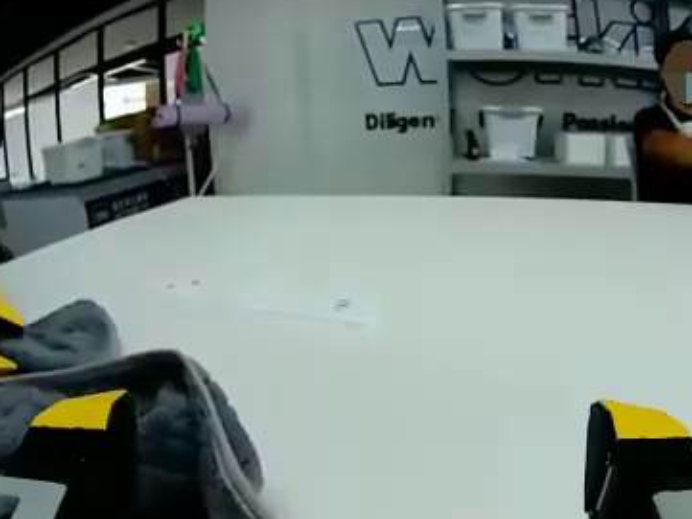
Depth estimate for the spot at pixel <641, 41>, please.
Measured from the camera, the spot at pixel <641, 41> is 180 cm away.
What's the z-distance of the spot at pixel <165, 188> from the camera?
The image puts the spot at pixel <165, 188> at a depth of 253 cm.
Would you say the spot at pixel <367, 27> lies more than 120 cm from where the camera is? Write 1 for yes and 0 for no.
1
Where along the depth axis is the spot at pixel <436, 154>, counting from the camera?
The distance from the camera to the spot at pixel <436, 154> is 250 cm.
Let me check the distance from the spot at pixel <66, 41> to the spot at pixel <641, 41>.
Straight-line distance, the spot at pixel <66, 41> to the spot at pixel <641, 41>: 604 cm.
